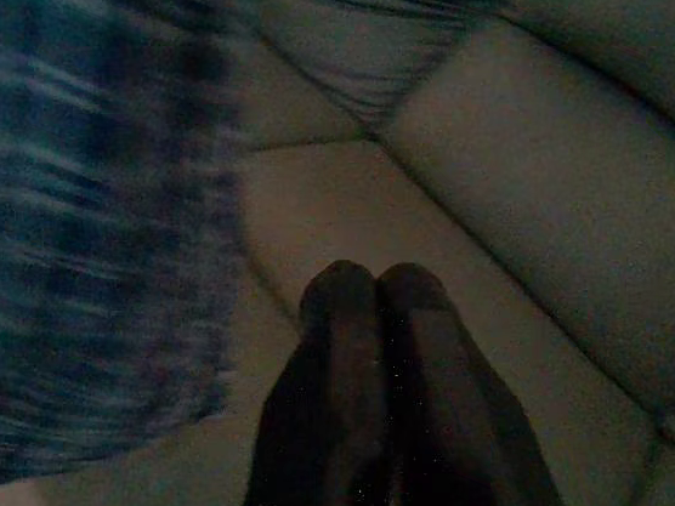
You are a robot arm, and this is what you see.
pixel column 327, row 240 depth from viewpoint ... 54.6 cm
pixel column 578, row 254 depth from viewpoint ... 60.3 cm
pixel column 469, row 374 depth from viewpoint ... 6.4 cm
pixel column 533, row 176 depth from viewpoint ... 63.2 cm
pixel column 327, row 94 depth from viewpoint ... 75.1 cm
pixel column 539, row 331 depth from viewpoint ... 59.6 cm
